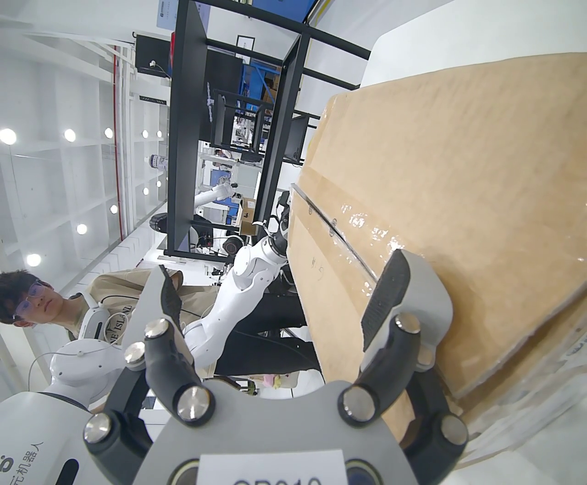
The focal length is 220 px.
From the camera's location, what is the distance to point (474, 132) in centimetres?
8.8

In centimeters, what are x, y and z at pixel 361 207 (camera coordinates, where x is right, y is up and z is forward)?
(5.2, 2.7, 16.0)

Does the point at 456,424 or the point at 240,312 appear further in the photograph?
the point at 240,312

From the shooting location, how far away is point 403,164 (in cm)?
12.6

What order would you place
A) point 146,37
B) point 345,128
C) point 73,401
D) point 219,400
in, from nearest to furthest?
point 219,400
point 345,128
point 73,401
point 146,37

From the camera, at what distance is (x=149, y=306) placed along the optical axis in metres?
0.089

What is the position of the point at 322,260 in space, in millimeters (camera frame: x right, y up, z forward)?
(33, -15, 227)

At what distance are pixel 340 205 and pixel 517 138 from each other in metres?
0.128

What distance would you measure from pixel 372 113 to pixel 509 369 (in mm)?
171

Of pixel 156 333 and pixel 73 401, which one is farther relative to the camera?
pixel 73 401

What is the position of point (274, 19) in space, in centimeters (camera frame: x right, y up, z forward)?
(-4.2, 61.3, 54.7)

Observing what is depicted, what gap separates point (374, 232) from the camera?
0.460 feet

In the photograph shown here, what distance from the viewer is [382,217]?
13.6cm

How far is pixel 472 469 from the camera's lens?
212 mm

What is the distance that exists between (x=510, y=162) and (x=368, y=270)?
8.7cm

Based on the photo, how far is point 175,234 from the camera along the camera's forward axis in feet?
2.624

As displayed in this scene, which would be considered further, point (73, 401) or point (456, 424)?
point (73, 401)

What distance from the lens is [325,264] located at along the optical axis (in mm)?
219

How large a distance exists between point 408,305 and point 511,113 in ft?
0.287

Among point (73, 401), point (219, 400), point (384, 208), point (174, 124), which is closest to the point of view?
point (219, 400)

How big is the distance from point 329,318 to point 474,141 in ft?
0.527

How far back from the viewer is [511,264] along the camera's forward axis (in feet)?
0.244
